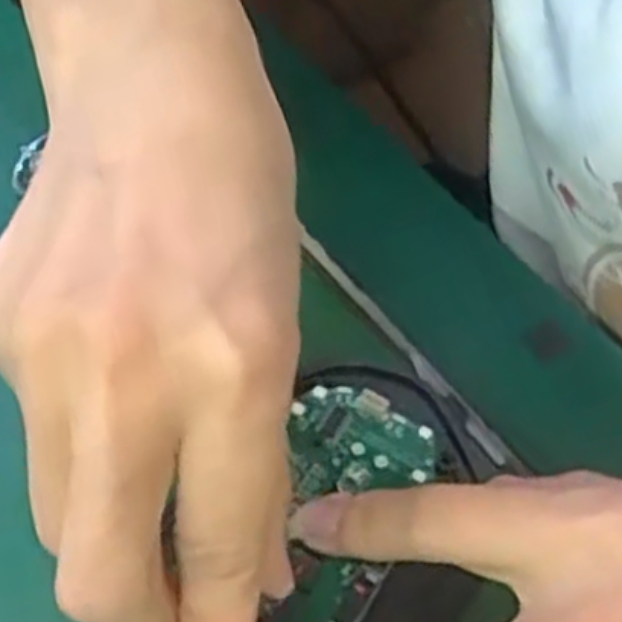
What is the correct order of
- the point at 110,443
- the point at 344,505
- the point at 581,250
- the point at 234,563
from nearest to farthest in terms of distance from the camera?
1. the point at 110,443
2. the point at 234,563
3. the point at 344,505
4. the point at 581,250

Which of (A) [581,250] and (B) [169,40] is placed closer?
(B) [169,40]

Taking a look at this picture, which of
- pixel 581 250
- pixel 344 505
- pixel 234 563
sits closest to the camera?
pixel 234 563

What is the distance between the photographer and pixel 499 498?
0.230 m

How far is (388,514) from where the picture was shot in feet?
0.807

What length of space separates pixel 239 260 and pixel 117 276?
0.023 meters

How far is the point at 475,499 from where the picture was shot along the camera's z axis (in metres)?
0.232

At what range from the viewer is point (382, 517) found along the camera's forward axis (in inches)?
9.72

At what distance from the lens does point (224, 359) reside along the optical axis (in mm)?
176

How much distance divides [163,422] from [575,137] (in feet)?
0.529

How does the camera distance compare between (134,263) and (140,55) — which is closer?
(134,263)

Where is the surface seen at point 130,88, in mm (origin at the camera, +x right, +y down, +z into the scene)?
(-38, -47, 209)

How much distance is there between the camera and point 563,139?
0.295m

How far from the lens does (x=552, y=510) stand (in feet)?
0.723

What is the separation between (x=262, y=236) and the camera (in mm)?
191

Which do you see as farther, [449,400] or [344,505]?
[449,400]

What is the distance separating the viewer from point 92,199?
0.194 metres

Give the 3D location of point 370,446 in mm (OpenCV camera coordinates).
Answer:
(16, 37, 287)

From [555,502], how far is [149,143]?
0.370 feet

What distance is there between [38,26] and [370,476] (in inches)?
5.76

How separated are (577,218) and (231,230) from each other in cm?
15.5

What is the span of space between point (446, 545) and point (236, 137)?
0.101 meters

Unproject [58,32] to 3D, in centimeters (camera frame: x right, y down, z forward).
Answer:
(-5.7, -6.3, 22.3)
